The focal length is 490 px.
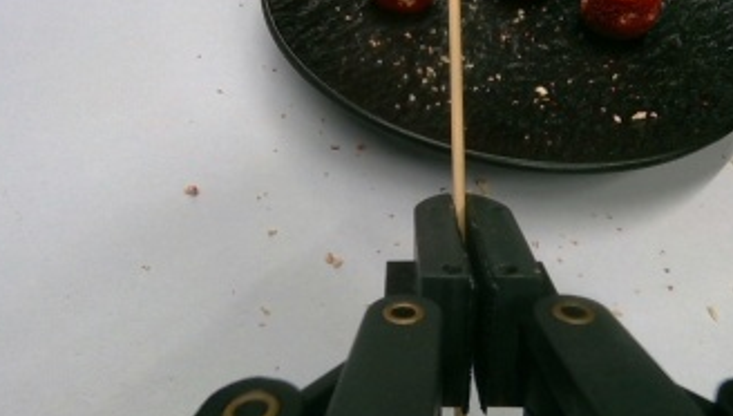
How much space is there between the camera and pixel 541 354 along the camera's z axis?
65 mm

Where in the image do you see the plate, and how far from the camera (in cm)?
(691, 63), 18.2 cm

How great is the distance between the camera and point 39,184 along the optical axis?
170 millimetres

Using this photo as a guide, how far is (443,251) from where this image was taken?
0.276 feet

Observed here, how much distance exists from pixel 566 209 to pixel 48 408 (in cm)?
16.0

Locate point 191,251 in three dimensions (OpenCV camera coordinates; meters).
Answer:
(-0.053, 0.013, 0.154)

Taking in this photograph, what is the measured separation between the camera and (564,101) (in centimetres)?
17.4

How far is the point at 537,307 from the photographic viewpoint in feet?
0.228

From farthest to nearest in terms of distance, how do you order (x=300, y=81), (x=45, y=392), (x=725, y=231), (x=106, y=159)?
(x=300, y=81)
(x=106, y=159)
(x=725, y=231)
(x=45, y=392)

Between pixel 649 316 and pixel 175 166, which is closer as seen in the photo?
pixel 649 316

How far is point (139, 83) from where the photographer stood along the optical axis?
0.197 meters

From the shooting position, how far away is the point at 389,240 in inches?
6.10

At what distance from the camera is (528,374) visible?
0.073 metres

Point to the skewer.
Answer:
[452,74]

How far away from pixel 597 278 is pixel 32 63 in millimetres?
227

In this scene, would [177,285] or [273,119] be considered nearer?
[177,285]

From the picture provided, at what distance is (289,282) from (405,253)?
3.6cm

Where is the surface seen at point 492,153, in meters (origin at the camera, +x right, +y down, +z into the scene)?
(0.039, -0.017, 0.145)

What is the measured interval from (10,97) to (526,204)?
195 millimetres
